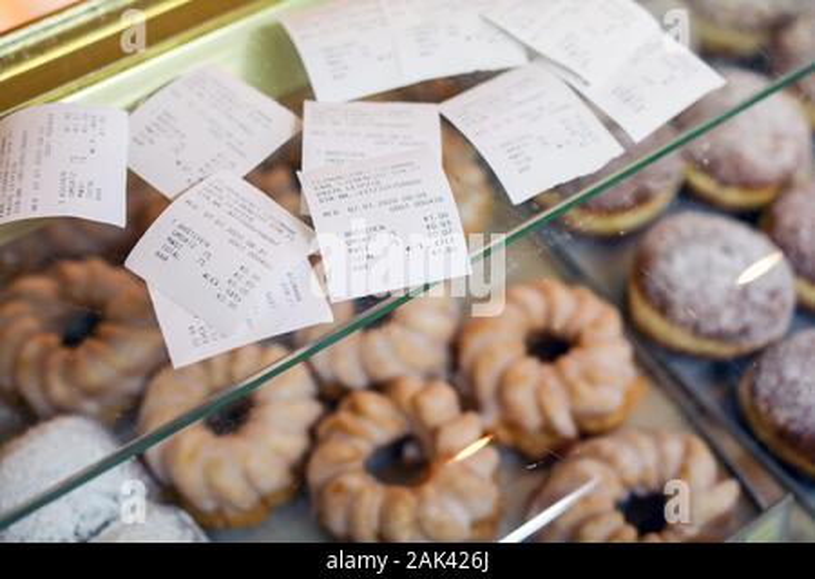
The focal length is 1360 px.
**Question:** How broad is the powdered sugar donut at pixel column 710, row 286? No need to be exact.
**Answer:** 0.08 m

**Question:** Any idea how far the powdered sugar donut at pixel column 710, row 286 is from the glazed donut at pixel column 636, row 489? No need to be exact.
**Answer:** 0.11 m

